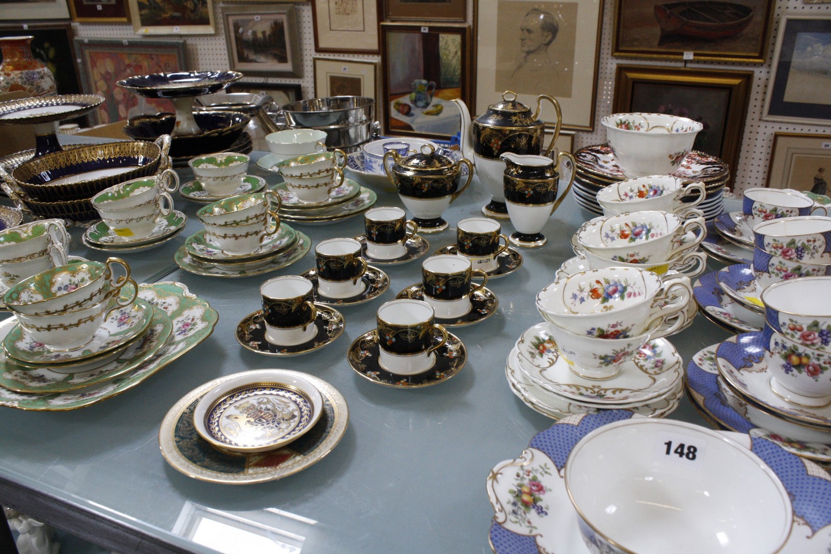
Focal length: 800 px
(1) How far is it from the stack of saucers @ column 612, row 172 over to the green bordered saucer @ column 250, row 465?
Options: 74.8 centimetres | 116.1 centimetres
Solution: 74.8 centimetres
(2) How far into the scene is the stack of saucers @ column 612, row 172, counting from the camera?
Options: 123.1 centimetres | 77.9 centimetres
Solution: 123.1 centimetres
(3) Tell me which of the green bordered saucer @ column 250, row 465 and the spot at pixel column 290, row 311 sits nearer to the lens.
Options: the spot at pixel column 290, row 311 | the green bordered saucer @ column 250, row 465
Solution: the green bordered saucer @ column 250, row 465
